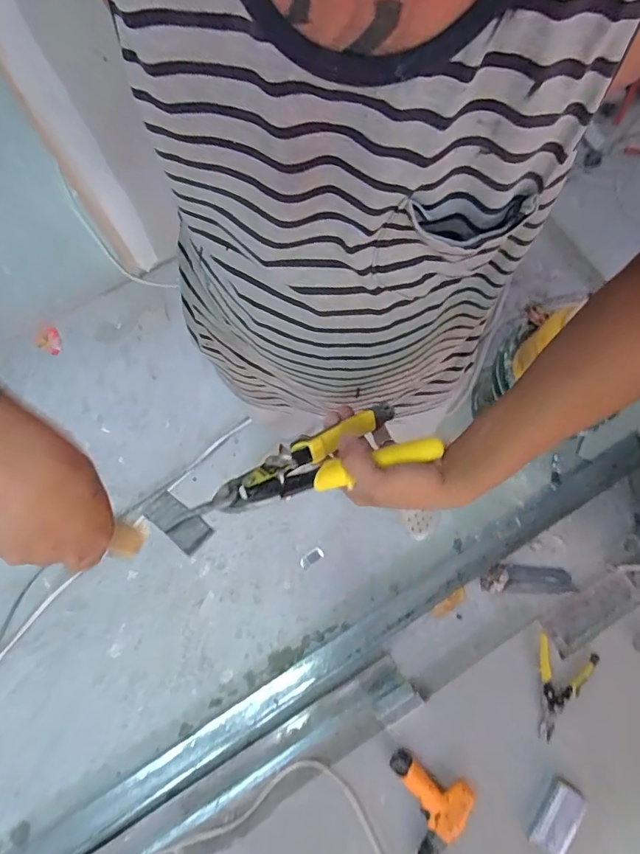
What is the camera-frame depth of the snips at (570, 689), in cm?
119.7
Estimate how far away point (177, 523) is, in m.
0.409
